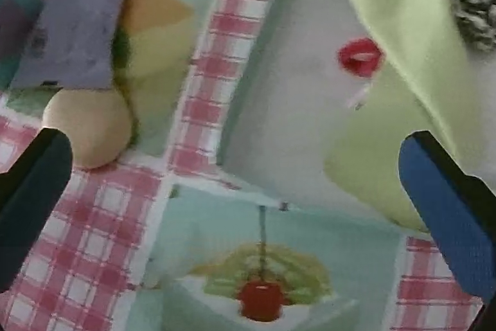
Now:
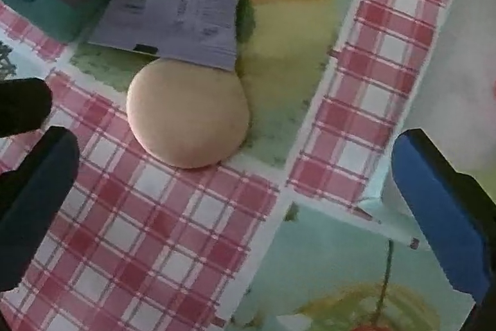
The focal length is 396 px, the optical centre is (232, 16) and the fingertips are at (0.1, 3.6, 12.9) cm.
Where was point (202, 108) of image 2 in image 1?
[94, 121]
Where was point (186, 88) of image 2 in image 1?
[82, 108]
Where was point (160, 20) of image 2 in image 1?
[56, 60]
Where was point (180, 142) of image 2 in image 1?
[83, 149]
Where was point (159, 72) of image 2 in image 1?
[62, 100]
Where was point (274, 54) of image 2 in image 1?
[146, 72]
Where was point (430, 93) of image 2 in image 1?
[271, 77]
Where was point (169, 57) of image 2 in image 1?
[67, 87]
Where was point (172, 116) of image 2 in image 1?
[75, 131]
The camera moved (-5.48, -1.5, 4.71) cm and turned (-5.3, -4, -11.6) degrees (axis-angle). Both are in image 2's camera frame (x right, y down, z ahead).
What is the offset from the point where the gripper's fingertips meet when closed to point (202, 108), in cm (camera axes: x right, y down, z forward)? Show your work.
Same point in image 1: (94, 121)
Lens distortion: too large to triangulate
Depth ≈ 15.3 cm
Right of the camera = (x - centre x) · depth / focal length = (202 - 232) · 15.3 / 396 = -1.2 cm
Down from the camera = (y - centre y) · depth / focal length = (108 - 16) · 15.3 / 396 = 3.6 cm
From the fingertips = (right, down, depth) - fingertips = (-1.2, 3.6, 15.3) - (0.1, 3.6, 12.9) = (-1.3, 0.0, 2.4) cm
Between the fingers? no
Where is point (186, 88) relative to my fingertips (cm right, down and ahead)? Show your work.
Same point in image 1: (82, 108)
Lens distortion: too large to triangulate
Depth ≈ 15.6 cm
Right of the camera = (x - centre x) · depth / focal length = (186 - 232) · 15.6 / 396 = -1.8 cm
Down from the camera = (y - centre y) · depth / focal length = (88 - 16) · 15.6 / 396 = 2.8 cm
From the fingertips = (right, down, depth) - fingertips = (-1.8, 2.8, 15.6) - (0.1, 3.6, 12.9) = (-1.9, -0.8, 2.7) cm
Between the fingers? no
